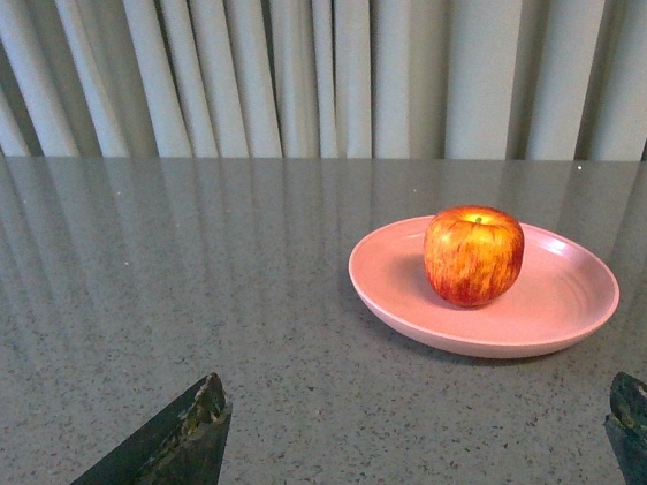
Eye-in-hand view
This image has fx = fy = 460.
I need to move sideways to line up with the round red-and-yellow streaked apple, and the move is 59 mm right.
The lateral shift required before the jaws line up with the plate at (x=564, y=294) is 139 mm right.
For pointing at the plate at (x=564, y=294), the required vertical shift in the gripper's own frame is down.
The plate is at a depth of 344 mm.
